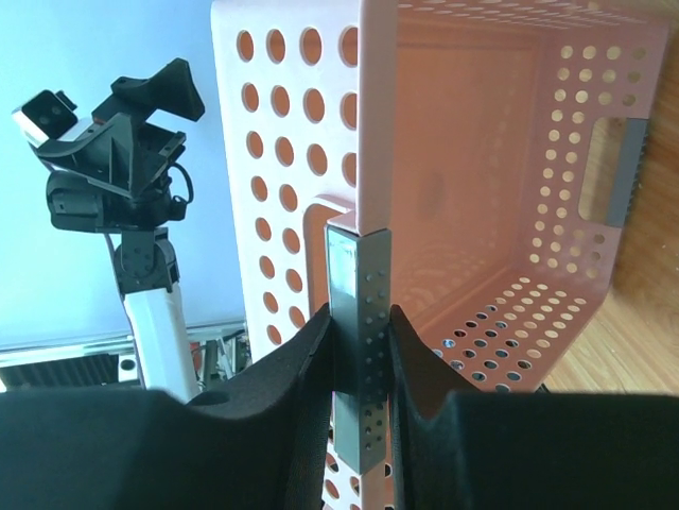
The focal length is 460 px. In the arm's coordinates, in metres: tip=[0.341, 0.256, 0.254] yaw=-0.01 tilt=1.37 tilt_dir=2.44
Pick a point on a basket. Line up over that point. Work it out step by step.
Basket: at (433, 119)
Where the gripper would land: right of the image
Gap right in the image ≈ -0.105 m
Gap up in the image ≈ 0.072 m
Image right, in the arm's axes = (cos(yaw), sin(yaw)) = (cos(-0.01), sin(-0.01)) = (1.000, -0.010)
Image up, in the arm's axes = (-sin(yaw), cos(yaw)) = (0.010, 1.000)
Move = gap right · image right + gap up · image up = -0.105 · (1.000, -0.010) + 0.072 · (0.010, 1.000) = (-0.104, 0.073) m
Target = tip + move = (0.341, 0.256) + (-0.104, 0.073) = (0.237, 0.329) m
Length of the move = √((-0.104)² + 0.073²) = 0.127 m
Lined up before the move (within 0.02 m)? 0.127 ≥ 0.02, so no
